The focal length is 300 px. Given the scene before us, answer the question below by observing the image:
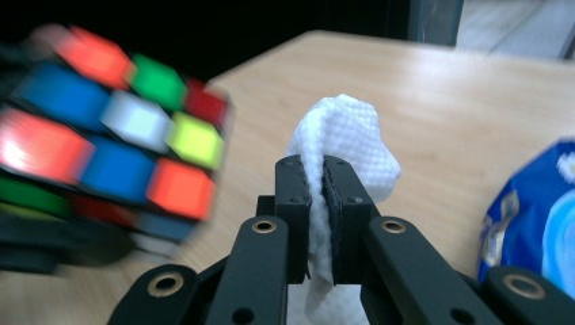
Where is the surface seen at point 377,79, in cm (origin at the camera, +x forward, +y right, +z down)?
(40.6, 12.6, -11.5)

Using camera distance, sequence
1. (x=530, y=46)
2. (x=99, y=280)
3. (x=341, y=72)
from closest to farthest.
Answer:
1. (x=99, y=280)
2. (x=341, y=72)
3. (x=530, y=46)

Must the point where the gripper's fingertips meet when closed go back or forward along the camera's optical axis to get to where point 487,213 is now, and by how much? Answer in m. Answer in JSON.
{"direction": "forward", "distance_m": 0.081}

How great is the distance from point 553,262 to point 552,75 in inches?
12.01

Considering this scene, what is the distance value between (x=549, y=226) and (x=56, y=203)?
0.22 metres

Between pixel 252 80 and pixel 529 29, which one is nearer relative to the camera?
pixel 252 80

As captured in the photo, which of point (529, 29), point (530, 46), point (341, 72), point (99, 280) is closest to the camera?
point (99, 280)

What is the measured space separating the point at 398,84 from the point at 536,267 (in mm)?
287

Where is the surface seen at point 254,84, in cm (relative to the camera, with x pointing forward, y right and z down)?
(46.4, -5.1, -12.3)

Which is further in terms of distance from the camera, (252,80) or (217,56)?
(217,56)

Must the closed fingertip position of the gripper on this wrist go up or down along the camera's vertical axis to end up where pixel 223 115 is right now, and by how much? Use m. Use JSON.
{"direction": "up", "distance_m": 0.021}

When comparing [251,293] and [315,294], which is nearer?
[251,293]

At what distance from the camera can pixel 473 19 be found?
2230 mm

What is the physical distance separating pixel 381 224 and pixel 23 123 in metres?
0.09

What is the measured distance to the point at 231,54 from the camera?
119.0 centimetres

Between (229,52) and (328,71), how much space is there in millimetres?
838

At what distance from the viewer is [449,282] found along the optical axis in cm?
6.3

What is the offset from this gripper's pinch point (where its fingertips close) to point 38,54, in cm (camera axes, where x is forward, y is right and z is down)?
(0.5, -10.9, -5.0)

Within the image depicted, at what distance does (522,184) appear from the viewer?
0.620 feet

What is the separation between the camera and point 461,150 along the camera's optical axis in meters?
0.27

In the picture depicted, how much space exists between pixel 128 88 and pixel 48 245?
0.140ft

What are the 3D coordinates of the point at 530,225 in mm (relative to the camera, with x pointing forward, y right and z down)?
(163, 136, 35)

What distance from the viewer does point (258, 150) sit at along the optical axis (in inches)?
12.91

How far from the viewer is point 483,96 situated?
33.3 centimetres

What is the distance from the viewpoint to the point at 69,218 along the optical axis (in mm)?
70

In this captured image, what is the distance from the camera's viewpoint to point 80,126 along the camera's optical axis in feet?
0.22

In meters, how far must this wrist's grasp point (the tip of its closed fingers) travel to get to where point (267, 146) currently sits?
0.22
